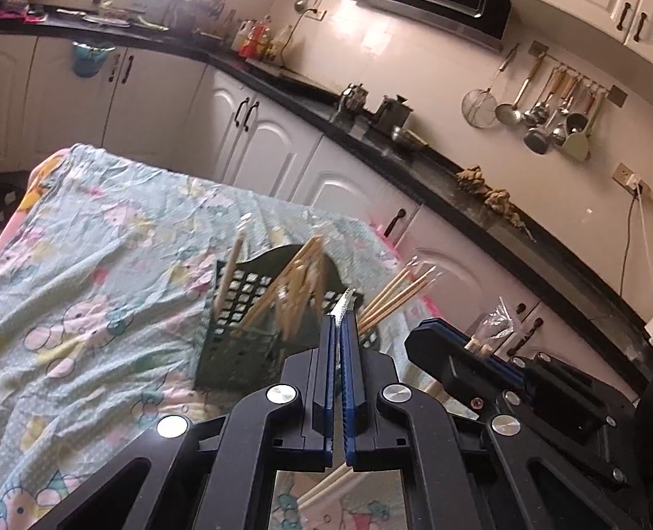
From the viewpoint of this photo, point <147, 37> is 1.10 meters away.
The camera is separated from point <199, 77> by 1.37 meters.
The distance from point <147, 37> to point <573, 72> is 1.75 meters.
